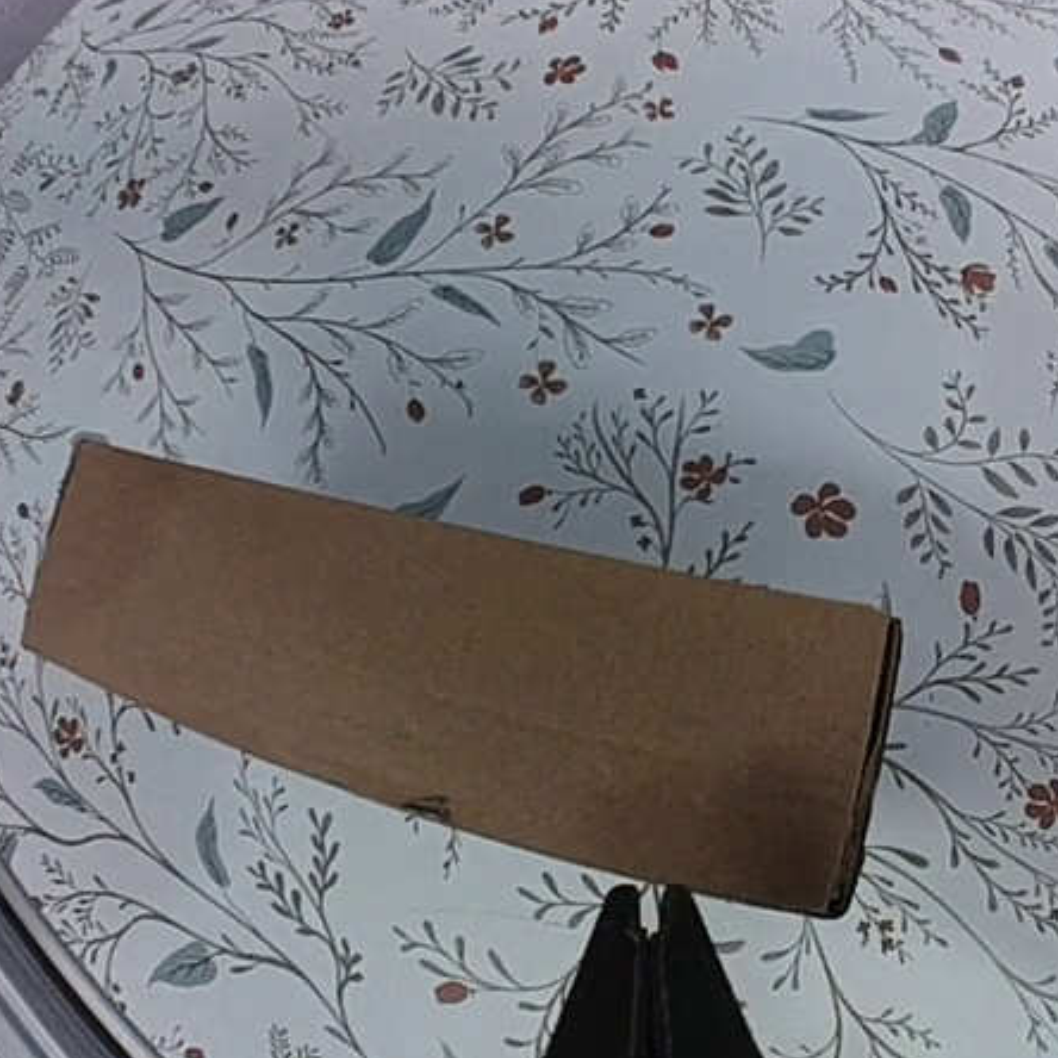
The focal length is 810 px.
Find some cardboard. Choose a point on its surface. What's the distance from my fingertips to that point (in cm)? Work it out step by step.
Where the fingertips would meet: pixel (646, 916), depth ≈ 9.3 cm
Cardboard: pixel (646, 723), depth ≈ 12.5 cm
Forward = object depth − fingertip depth = 12.5 − 9.3 = 3.2 cm
Right of the fingertips ≈ 0.0 cm
Down from the fingertips ≈ -1.7 cm
Distance = √(forward² + right² + down²) = √(3.2² + 0.0² + (-1.7)²) = 3.6 cm
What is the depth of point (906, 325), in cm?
23.7
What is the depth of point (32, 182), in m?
0.330
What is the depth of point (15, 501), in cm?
27.0
